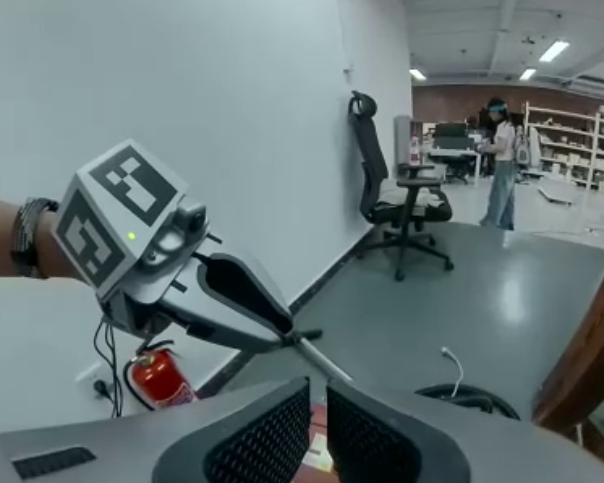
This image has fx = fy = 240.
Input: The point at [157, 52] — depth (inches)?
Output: 22.4 inches
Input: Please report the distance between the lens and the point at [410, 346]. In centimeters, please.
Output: 100.5 centimeters
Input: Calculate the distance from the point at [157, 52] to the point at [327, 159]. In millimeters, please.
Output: 987 millimeters
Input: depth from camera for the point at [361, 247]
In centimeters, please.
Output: 185.0 centimeters
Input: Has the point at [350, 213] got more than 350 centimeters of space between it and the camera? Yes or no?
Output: no
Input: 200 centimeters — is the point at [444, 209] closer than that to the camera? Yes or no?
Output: yes
